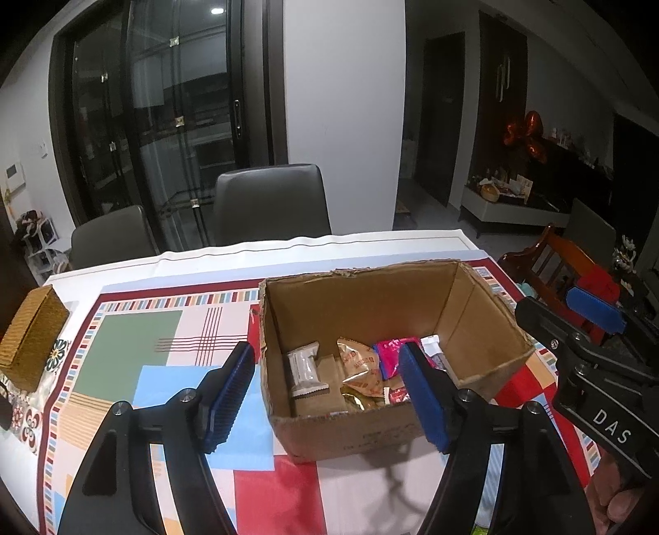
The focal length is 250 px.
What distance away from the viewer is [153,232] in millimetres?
1358

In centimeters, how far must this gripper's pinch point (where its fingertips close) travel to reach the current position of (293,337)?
17.7

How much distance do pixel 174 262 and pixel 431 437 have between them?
24.80 inches

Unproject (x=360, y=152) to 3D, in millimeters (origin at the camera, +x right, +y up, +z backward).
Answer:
(172, 653, -1174)

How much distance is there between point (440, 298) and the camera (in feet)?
1.001

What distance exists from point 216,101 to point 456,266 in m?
1.353

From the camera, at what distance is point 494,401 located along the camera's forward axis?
266 millimetres

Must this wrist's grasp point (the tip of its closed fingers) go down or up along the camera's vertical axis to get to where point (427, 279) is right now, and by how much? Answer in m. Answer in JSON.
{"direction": "up", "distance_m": 0.036}

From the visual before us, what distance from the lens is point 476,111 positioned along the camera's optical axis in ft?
5.426

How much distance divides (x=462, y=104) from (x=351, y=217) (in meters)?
1.926

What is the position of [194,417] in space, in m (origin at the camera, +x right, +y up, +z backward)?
(-0.045, -0.047, -0.068)

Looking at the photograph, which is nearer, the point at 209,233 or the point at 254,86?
the point at 254,86

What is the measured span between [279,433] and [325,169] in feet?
4.133

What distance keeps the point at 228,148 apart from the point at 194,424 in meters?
1.421

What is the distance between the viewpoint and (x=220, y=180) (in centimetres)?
76.0

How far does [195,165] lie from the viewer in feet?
3.885

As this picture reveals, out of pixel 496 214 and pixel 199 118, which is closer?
pixel 199 118

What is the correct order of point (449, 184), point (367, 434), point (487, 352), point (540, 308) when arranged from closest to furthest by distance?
1. point (540, 308)
2. point (367, 434)
3. point (487, 352)
4. point (449, 184)

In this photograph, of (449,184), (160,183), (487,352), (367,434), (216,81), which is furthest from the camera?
(449,184)

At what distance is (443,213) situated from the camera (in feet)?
8.041

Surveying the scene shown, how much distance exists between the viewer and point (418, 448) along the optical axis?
236 mm

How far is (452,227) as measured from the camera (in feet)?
7.232

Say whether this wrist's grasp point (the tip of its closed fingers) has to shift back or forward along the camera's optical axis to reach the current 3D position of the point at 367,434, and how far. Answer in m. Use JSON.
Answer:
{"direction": "forward", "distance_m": 0.044}

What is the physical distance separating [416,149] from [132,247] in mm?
3455

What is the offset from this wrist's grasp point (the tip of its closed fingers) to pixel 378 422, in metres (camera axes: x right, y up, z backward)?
(0.038, -0.068, -0.028)

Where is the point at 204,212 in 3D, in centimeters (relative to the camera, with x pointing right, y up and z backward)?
(-75.1, 41.1, -138.9)

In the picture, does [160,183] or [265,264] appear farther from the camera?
[160,183]
